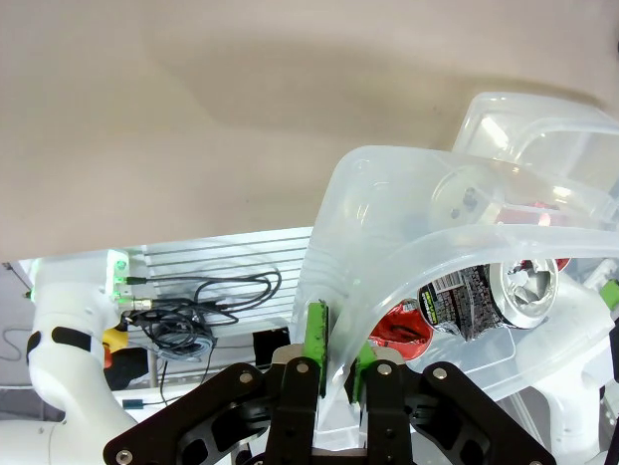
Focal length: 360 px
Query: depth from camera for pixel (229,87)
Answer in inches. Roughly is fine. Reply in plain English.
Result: From where the picture was taken, pixel (229,87) is about 11 inches away.
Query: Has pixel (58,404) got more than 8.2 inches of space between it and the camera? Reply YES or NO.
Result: YES
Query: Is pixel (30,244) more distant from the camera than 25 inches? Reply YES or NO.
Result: NO
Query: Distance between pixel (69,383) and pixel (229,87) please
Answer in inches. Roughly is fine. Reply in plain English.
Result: Pixel (69,383) and pixel (229,87) sit about 15 inches from each other.
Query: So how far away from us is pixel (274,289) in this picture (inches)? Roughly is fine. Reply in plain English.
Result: Seen from the camera, pixel (274,289) lies at a depth of 29 inches.
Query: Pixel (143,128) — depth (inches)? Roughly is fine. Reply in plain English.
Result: The scene depth at pixel (143,128) is 11 inches.
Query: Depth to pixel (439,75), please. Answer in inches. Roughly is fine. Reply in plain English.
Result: The distance between the lens and pixel (439,75) is 12 inches.
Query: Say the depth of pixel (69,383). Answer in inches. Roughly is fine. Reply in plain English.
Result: The distance between the lens and pixel (69,383) is 13 inches.
